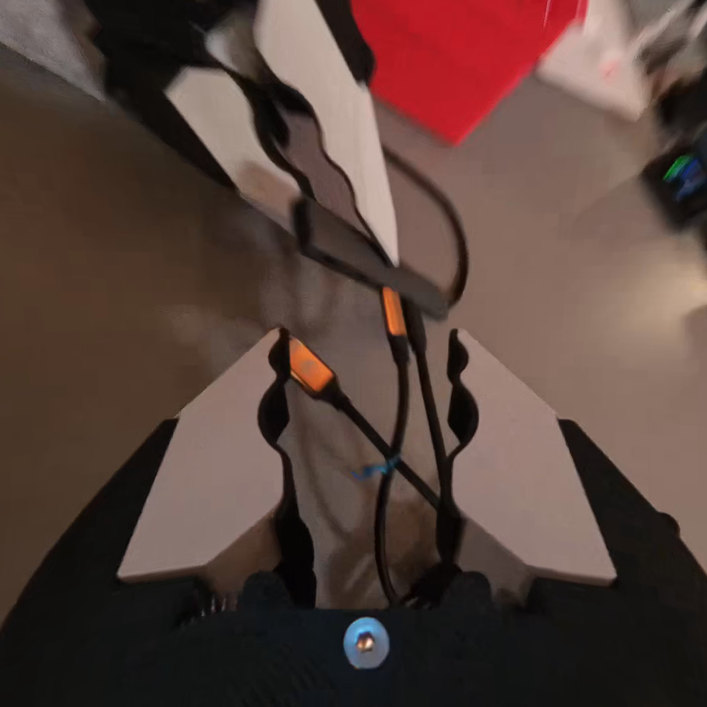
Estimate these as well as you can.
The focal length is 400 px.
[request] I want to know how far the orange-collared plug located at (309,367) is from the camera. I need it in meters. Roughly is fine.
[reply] 0.15 meters
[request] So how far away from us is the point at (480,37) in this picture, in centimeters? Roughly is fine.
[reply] 23 centimeters
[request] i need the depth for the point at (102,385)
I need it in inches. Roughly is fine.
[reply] 7 inches
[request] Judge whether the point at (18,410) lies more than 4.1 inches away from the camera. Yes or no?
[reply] Yes
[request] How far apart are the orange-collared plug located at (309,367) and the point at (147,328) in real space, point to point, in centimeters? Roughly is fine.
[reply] 9 centimeters
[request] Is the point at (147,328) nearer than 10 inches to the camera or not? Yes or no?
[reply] Yes
